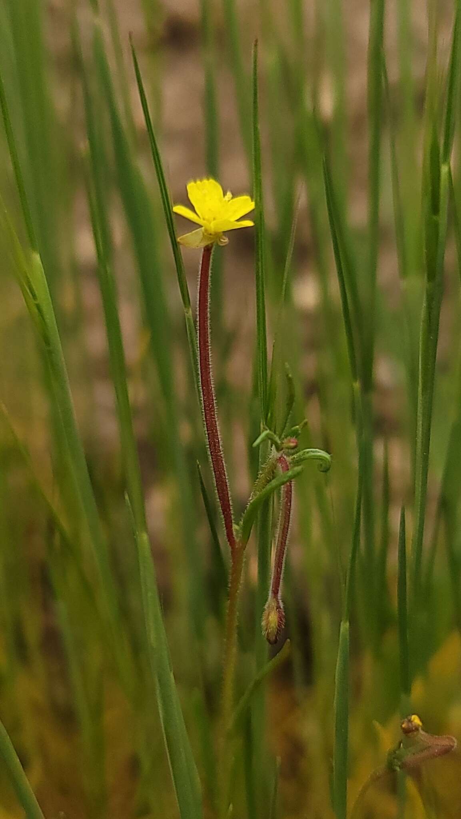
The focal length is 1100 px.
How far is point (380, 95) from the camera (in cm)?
12.5
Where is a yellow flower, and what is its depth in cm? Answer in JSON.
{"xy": [213, 213], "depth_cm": 10.4}
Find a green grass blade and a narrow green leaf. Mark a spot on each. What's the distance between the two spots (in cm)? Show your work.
Green grass blade: at (428, 365), depth ≈ 10.6 cm
Narrow green leaf: at (340, 269), depth ≈ 11.2 cm
Offset in the image plane ≈ 1.3 cm
Depth offset = 11.2 - 10.6 = 0.6 cm
Distance = sqrt(offset in the image plane^2 + depth offset^2) = sqrt(1.3^2 + 0.6^2) = 1.4 cm
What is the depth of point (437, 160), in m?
0.104
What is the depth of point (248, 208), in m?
0.106
